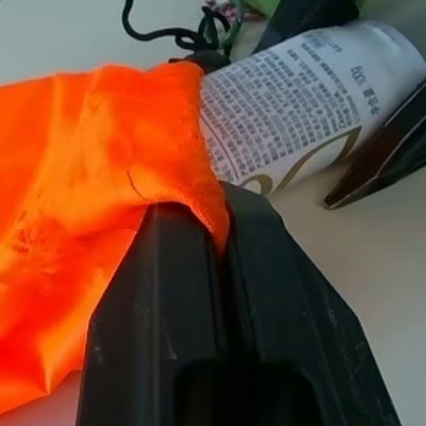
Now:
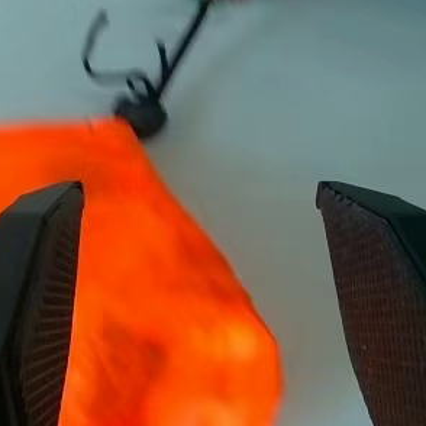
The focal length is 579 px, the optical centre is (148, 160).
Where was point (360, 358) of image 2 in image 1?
on the gripper
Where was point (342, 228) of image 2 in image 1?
on the gripper
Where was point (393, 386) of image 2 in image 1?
on the gripper
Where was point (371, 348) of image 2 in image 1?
on the gripper
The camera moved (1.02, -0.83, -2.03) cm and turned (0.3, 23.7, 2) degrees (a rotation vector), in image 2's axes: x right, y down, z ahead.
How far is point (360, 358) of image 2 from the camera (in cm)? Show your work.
Match in image 1: it moves with the camera, so can't triangulate
Depth by eye: about 8.8 cm
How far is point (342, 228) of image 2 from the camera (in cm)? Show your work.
Match in image 1: it moves with the camera, so can't triangulate
Depth by eye: about 9.6 cm
